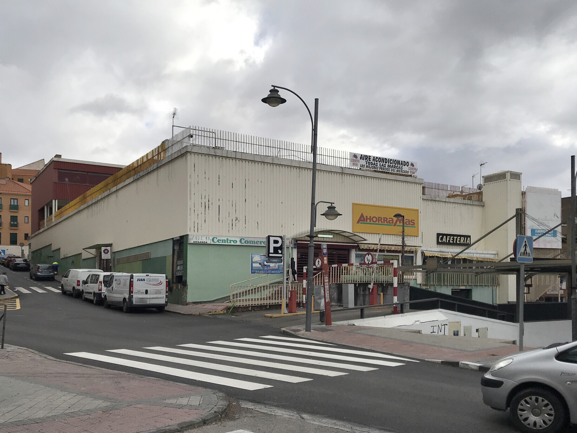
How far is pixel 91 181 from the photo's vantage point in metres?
70.1

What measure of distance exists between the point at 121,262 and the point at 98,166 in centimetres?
3079

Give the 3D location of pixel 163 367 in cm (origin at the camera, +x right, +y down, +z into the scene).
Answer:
(-259, 314, 1171)

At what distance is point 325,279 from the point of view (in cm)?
2047

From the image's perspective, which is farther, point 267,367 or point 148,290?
point 148,290

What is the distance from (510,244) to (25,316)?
34.3 m

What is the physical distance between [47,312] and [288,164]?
15.8 metres

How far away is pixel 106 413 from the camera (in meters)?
7.33

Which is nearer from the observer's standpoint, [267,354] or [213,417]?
[213,417]

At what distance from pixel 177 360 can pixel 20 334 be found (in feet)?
23.9

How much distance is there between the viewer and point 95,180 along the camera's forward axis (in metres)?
70.2

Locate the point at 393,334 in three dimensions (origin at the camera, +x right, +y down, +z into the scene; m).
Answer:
(3.36, 3.77, 18.01)

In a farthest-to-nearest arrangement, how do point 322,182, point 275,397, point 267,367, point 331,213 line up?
point 322,182 > point 331,213 > point 267,367 > point 275,397

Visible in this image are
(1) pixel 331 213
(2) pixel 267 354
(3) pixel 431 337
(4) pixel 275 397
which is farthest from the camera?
(1) pixel 331 213

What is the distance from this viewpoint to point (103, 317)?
2375 cm

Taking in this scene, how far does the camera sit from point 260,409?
8149 millimetres

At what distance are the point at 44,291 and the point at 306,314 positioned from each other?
2813cm

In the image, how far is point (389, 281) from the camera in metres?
32.6

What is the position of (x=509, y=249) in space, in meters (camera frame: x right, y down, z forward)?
(17.02, 2.56, 43.32)

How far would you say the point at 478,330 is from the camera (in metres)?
27.1

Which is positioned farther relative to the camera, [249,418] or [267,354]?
[267,354]

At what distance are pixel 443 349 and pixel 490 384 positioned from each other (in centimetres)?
801

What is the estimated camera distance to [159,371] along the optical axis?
37.1 feet
